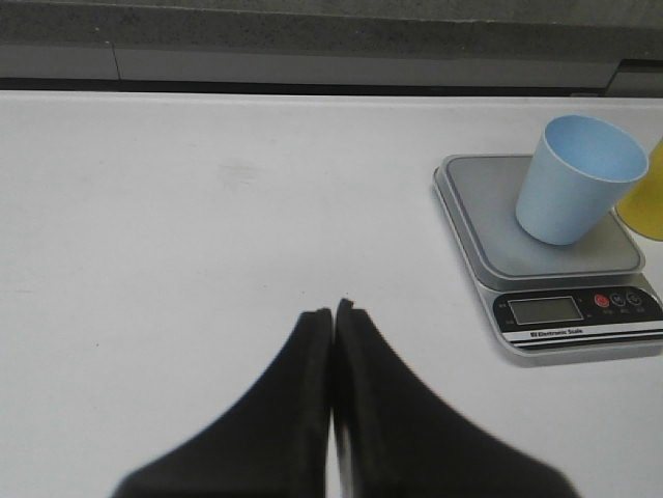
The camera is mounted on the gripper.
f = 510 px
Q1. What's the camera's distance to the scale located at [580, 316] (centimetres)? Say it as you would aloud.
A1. thirty-nine centimetres

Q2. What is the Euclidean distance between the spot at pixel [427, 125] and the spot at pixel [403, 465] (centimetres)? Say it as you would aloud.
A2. fifty-four centimetres

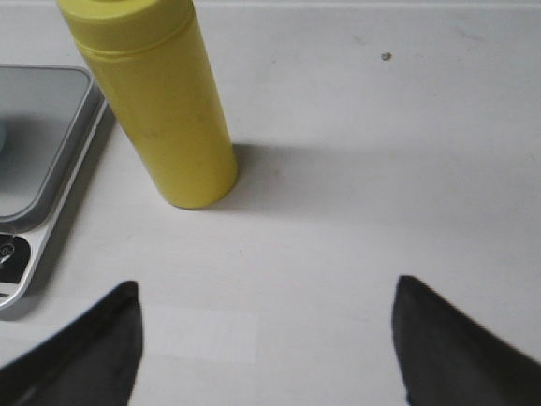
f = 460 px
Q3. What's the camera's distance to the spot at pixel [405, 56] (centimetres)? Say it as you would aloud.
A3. forty centimetres

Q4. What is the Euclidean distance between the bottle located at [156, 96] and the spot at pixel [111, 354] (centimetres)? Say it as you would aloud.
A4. seventeen centimetres

